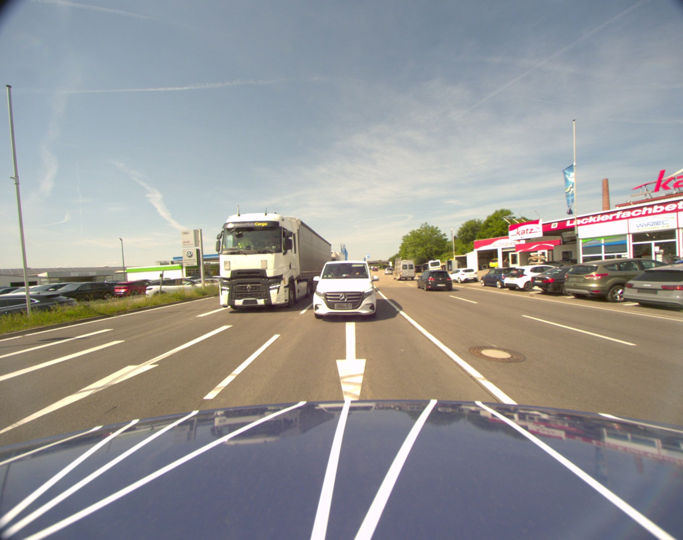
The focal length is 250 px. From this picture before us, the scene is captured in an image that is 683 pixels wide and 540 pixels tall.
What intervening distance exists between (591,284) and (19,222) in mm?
20808

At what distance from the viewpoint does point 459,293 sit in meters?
15.4

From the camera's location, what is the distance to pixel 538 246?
2922 centimetres

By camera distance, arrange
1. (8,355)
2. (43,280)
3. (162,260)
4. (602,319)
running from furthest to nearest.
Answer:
(162,260), (43,280), (602,319), (8,355)

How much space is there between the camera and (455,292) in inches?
618

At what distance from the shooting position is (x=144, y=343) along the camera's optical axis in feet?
20.8

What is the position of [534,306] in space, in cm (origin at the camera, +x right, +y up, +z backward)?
(774, -147, -993)

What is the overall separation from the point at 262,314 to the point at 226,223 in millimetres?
3676

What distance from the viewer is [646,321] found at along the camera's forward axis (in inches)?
278

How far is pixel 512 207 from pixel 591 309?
1671 inches

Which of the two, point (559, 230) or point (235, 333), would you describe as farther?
point (559, 230)

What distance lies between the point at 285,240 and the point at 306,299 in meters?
4.65

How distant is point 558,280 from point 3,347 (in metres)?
19.9

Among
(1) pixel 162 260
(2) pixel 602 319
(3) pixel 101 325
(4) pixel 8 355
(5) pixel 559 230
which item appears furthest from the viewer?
(1) pixel 162 260

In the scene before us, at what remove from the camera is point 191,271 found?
5390 centimetres

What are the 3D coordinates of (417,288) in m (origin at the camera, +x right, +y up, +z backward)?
(6.00, -1.46, -19.91)

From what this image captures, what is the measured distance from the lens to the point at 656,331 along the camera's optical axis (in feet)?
19.4

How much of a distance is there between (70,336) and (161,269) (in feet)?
175

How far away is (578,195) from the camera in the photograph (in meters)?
19.0

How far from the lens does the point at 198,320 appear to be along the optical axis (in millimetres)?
9060

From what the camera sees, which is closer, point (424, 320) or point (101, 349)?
point (101, 349)

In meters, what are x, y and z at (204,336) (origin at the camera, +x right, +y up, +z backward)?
(-3.63, -1.75, -6.81)

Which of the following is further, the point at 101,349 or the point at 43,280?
the point at 43,280
